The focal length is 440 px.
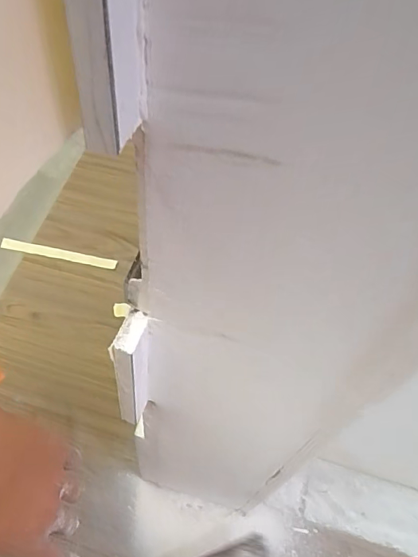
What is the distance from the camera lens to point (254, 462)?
34.2 cm

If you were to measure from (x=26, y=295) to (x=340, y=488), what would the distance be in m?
0.53

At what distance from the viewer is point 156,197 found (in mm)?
146

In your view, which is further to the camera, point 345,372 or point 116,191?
point 116,191

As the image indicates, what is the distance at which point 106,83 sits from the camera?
10.1 centimetres

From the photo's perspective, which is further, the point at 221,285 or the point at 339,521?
the point at 339,521

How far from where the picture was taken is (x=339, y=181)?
0.13 m

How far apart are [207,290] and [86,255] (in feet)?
1.96

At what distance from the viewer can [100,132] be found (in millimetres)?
112

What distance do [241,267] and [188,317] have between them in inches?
1.60

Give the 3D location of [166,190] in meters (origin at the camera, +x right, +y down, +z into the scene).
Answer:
(-0.014, -0.025, 0.143)

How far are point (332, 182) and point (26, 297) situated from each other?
0.64 m

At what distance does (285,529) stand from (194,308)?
448 millimetres

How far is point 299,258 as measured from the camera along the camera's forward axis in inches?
6.23

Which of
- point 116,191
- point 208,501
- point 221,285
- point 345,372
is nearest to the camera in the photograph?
point 221,285

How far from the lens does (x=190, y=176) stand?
0.447 ft

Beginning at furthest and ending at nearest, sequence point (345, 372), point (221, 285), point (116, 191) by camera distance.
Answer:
point (116, 191) → point (345, 372) → point (221, 285)

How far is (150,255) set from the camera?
17.1 cm

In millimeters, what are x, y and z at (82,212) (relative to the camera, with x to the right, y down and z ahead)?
(-228, -111, 795)

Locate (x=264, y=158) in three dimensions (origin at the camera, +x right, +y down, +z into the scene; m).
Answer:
(0.013, -0.029, 0.128)

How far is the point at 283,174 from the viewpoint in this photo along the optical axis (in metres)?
0.13

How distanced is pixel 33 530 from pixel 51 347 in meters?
0.42
